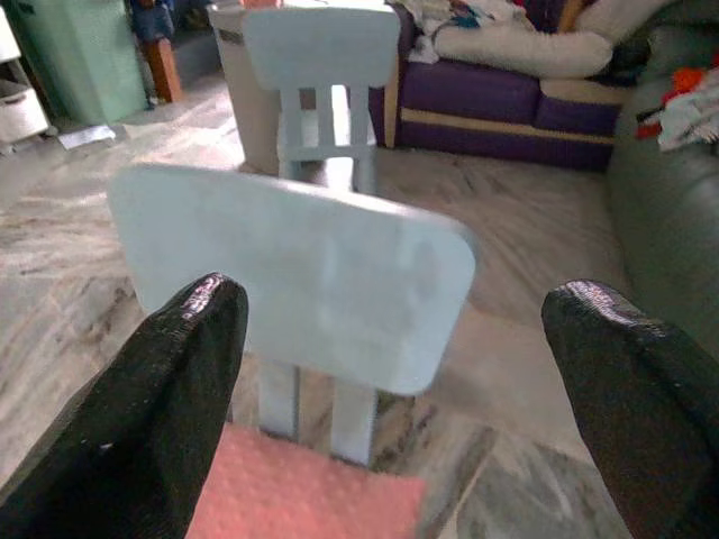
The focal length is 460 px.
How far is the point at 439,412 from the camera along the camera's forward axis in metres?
0.95

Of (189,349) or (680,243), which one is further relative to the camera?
(680,243)

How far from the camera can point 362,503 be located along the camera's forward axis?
464 millimetres

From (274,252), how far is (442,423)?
0.66 metres

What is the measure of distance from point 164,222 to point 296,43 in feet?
2.58

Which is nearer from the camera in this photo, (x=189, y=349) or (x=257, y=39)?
(x=189, y=349)

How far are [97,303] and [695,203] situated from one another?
4.489 feet

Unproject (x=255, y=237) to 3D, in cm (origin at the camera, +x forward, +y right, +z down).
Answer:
(41.1, -9.4, -2.6)

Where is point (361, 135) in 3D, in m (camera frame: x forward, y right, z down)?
(1.257, 0.002, -0.359)

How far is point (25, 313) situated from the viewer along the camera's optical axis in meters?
1.16

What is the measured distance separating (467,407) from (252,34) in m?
0.95

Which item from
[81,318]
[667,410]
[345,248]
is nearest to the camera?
[667,410]

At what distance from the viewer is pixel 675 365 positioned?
0.218 ft

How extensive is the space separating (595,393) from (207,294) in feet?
0.24

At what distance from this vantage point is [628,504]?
7.6 centimetres

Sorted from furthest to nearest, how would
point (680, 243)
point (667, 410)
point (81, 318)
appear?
point (81, 318) → point (680, 243) → point (667, 410)

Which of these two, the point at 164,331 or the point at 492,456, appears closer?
the point at 164,331

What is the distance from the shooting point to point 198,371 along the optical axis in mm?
73

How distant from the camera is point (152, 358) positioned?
0.07 m

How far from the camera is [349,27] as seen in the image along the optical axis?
1.04 m

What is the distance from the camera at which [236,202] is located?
1.321ft

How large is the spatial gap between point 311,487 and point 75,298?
1.02 meters

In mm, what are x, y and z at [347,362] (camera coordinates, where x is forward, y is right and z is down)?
(446, -12, 92)
